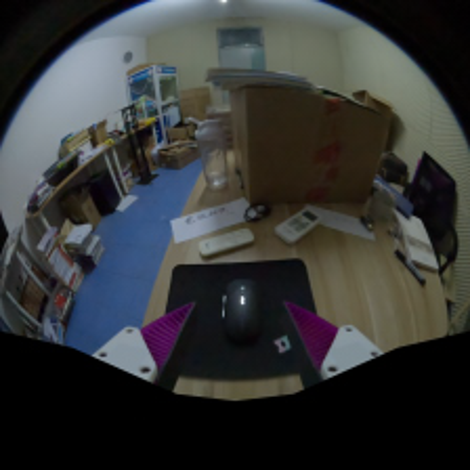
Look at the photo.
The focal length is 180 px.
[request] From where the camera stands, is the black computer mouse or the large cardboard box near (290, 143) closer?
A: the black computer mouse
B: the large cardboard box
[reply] A
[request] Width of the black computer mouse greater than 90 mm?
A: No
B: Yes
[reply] A
